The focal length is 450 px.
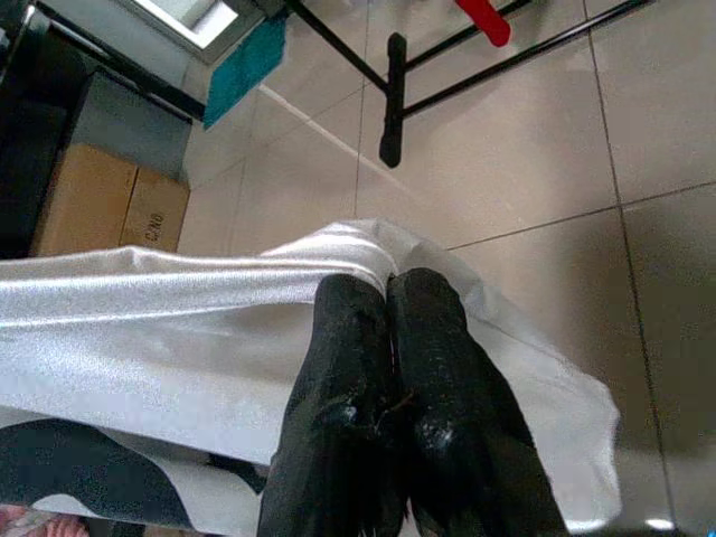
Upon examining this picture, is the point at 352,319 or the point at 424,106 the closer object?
the point at 352,319

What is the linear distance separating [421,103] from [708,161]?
570 millimetres

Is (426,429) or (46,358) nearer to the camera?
(426,429)

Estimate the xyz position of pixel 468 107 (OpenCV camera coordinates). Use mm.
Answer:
(227, -324, 941)

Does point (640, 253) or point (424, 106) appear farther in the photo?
point (424, 106)

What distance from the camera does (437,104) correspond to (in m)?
1.005

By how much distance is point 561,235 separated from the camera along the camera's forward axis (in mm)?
748

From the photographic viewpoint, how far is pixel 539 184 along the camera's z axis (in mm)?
795

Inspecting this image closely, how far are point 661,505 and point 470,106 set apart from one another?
74.9cm

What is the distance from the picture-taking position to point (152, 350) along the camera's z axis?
0.118 m

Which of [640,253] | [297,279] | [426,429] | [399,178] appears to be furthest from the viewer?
[399,178]

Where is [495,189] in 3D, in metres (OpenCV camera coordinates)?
(0.254, -0.137, 0.845)

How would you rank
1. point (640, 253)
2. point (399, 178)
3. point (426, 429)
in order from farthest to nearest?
point (399, 178) > point (640, 253) > point (426, 429)

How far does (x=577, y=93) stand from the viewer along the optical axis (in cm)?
80.6

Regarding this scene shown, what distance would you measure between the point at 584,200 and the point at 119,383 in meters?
0.771

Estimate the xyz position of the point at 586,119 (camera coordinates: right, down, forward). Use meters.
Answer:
(0.398, -0.252, 0.785)

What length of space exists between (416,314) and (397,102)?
1061 millimetres

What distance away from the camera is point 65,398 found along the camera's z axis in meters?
0.121

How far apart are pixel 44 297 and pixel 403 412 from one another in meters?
0.099

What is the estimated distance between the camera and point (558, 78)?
0.835 metres

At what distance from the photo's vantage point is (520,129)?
851mm

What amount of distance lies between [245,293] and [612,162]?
2.592 ft

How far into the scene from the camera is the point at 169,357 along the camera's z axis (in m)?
0.119
